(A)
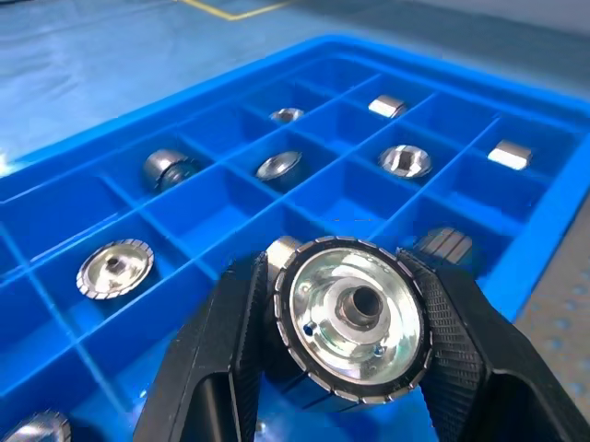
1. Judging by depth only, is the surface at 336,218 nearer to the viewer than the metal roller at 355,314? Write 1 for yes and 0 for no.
0
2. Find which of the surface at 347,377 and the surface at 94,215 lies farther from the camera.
The surface at 94,215
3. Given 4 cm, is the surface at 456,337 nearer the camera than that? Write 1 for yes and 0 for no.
0
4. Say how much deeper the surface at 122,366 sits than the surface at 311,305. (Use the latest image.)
Approximately 8.4 cm
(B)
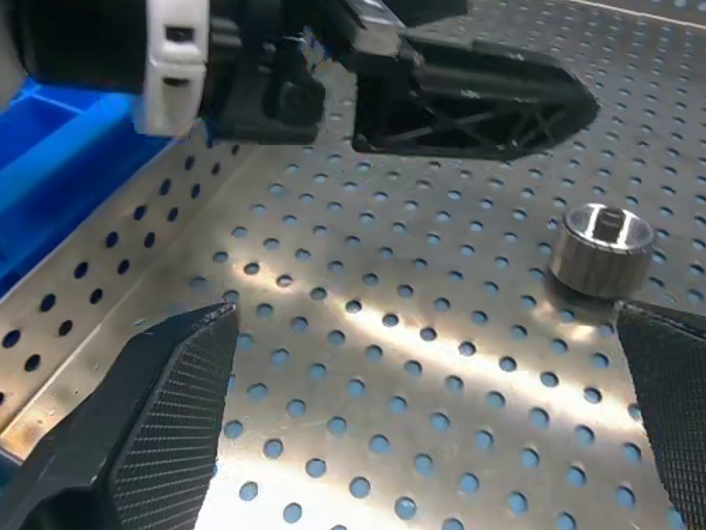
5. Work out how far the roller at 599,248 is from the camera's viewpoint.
Approximately 21.0 cm
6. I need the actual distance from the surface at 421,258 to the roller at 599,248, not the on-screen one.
Approximately 7.2 cm
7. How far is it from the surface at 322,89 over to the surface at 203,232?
Approximately 12.5 cm
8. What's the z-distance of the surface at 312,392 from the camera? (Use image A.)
Approximately 7.2 cm
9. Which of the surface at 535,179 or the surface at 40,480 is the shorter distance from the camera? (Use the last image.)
The surface at 40,480
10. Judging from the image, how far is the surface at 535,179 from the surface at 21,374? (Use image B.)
Approximately 23.7 cm
